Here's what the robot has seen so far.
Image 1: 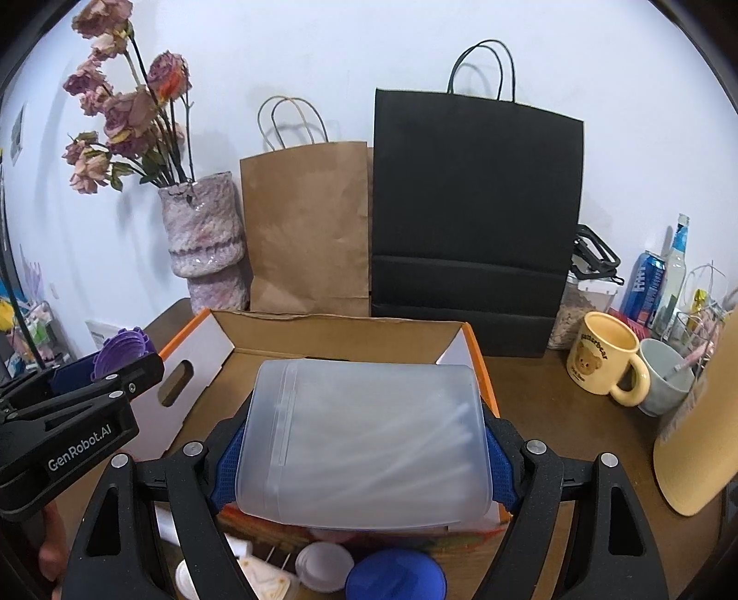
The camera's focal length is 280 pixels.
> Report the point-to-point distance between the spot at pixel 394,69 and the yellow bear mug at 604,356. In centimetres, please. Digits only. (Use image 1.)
47.2
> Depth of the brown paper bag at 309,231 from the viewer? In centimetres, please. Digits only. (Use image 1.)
37.0
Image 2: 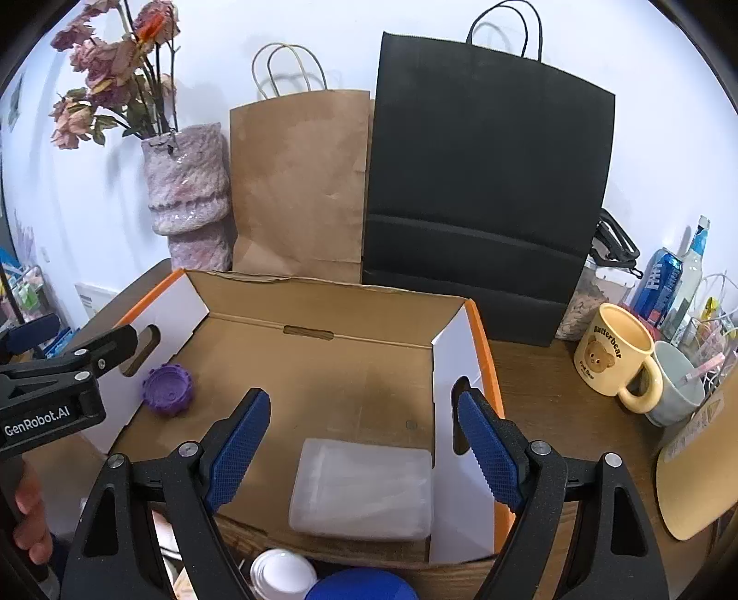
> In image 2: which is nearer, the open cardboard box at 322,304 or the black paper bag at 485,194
black paper bag
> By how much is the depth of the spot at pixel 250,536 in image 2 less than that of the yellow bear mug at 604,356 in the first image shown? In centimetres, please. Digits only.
11.4
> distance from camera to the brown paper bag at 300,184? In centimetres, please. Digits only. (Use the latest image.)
31.1
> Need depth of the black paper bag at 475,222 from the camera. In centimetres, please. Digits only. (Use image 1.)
29.0
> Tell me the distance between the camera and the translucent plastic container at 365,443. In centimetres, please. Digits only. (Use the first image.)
8.4
